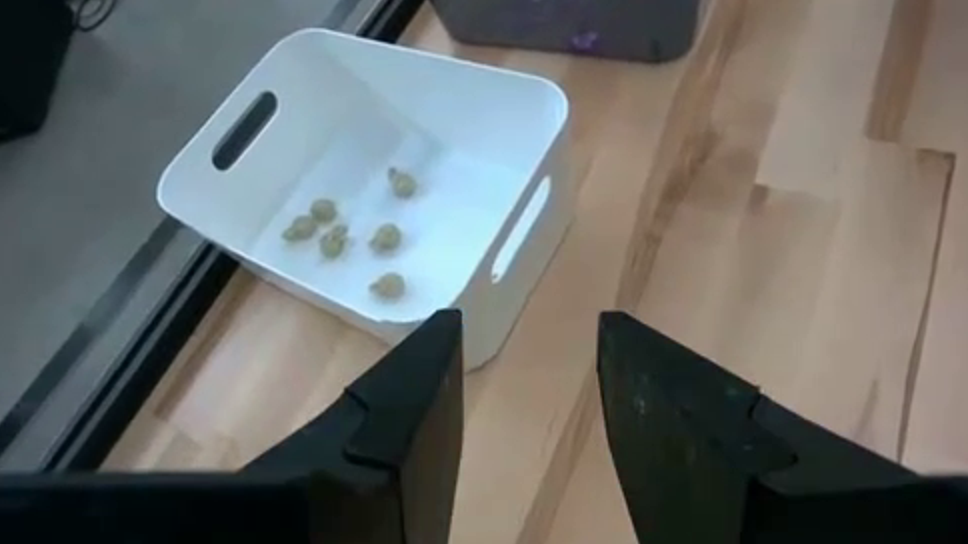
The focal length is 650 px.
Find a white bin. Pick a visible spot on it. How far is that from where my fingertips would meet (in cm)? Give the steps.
Where the fingertips would meet: at (533, 339), depth ≈ 11.0 cm
White bin: at (369, 107), depth ≈ 41.1 cm
Ahead = object depth - fingertip depth = 41.1 - 11.0 = 30.1 cm
Right of the fingertips ≈ -7.6 cm
Down from the fingertips ≈ -9.4 cm
Total distance = sqrt(ahead^2 + right^2 + down^2) = sqrt(30.1^2 + (-7.6)^2 + (-9.4)^2) = 32.4 cm
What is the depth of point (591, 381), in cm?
30.9
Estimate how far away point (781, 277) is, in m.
0.312
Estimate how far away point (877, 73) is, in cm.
36.1
